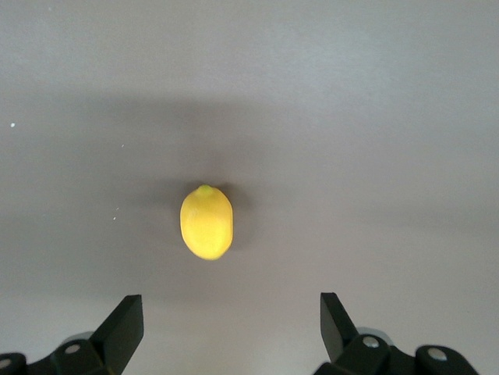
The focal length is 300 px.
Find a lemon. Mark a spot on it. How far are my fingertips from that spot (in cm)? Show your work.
Where the fingertips would meet: at (231, 298), depth ≈ 16.4 cm
Lemon: at (207, 208), depth ≈ 32.8 cm
Forward = object depth − fingertip depth = 32.8 − 16.4 = 16.4 cm
Right of the fingertips ≈ -3.7 cm
Down from the fingertips ≈ -3.8 cm
Distance = √(forward² + right² + down²) = √(16.4² + (-3.7)² + (-3.8)²) = 17.2 cm
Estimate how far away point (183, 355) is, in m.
0.46
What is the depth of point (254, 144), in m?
0.36
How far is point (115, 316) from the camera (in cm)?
12.6
